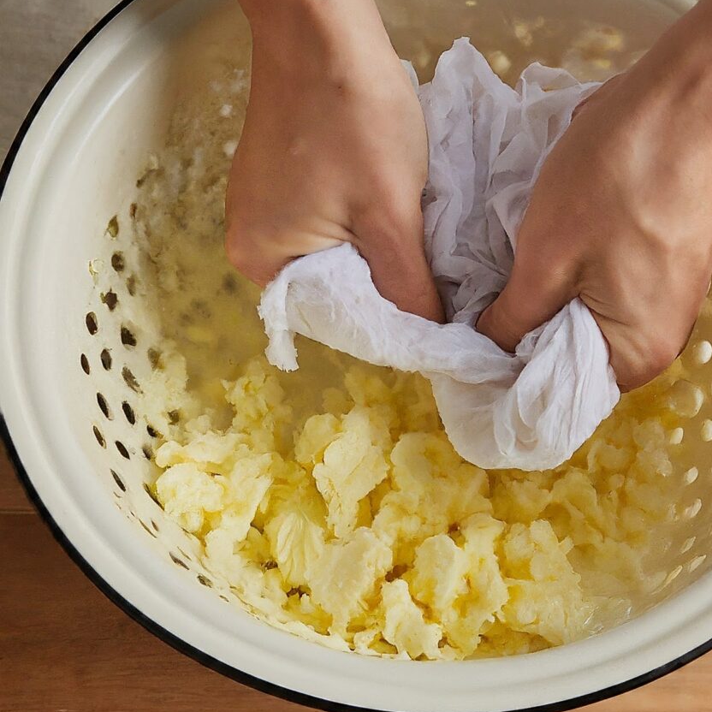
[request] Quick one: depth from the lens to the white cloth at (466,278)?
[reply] It's about 20.2 inches away.
